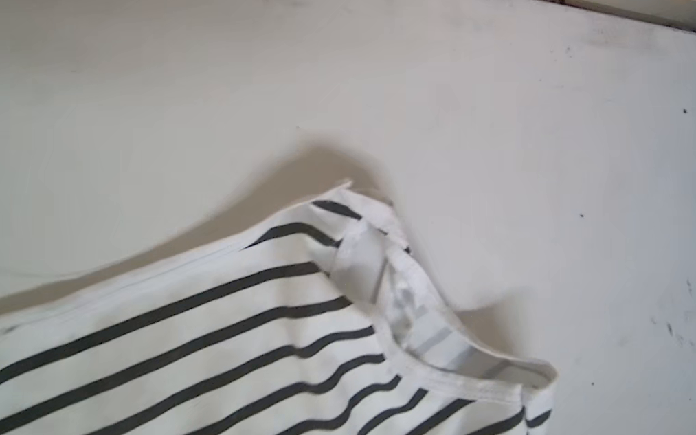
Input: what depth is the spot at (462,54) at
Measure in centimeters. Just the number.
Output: 27.3
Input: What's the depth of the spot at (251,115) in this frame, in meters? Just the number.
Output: 0.224
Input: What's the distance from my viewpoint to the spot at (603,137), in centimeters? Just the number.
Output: 31.6
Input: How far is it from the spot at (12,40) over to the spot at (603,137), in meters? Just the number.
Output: 0.340
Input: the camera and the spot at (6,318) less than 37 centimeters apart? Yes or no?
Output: Yes.
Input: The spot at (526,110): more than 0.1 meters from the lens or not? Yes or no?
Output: Yes.
